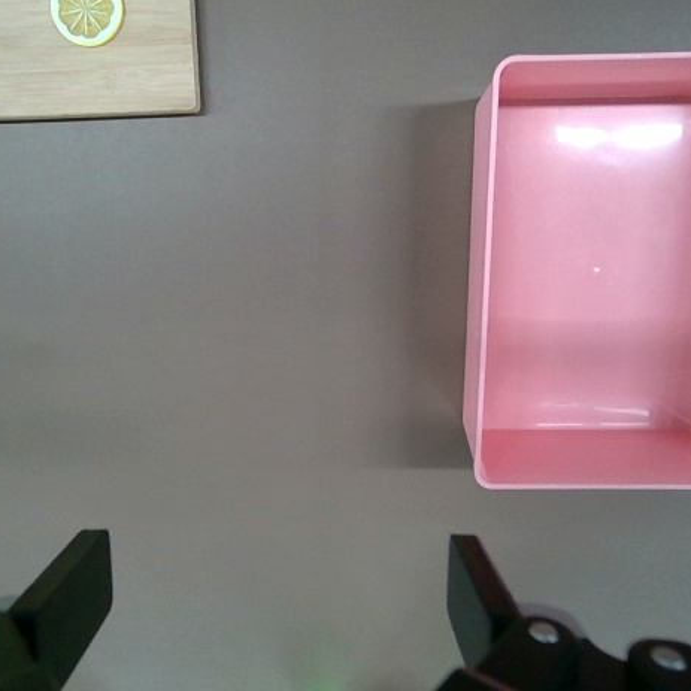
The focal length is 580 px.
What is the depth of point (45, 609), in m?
0.114
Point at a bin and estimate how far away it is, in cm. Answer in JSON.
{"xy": [482, 273], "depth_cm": 43.3}
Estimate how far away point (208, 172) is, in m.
0.517
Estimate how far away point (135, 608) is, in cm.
61.3
